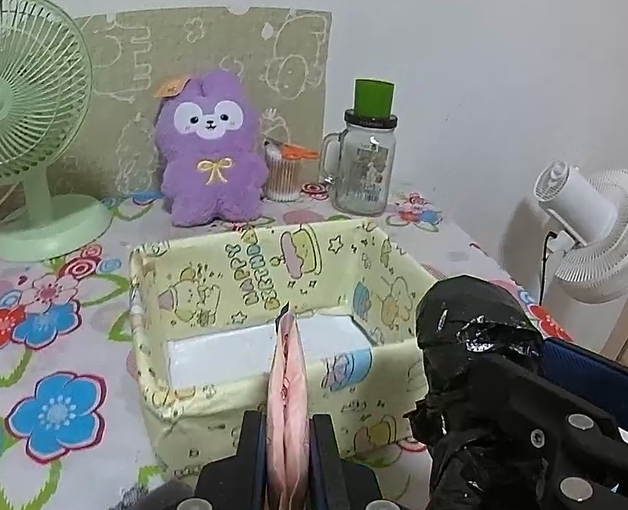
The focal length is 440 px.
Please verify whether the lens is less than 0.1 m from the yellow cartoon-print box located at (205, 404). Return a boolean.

False

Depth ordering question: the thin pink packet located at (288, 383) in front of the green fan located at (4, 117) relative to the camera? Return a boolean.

True

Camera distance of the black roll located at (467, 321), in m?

Approximately 0.145 m.

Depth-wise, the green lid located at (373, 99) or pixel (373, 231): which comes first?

It's pixel (373, 231).

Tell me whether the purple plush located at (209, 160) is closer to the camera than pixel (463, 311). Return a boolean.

False

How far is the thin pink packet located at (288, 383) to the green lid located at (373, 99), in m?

I'd say 0.507 m.

